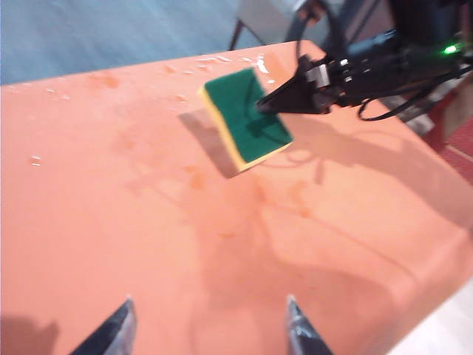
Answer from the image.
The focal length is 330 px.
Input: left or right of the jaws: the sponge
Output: Right
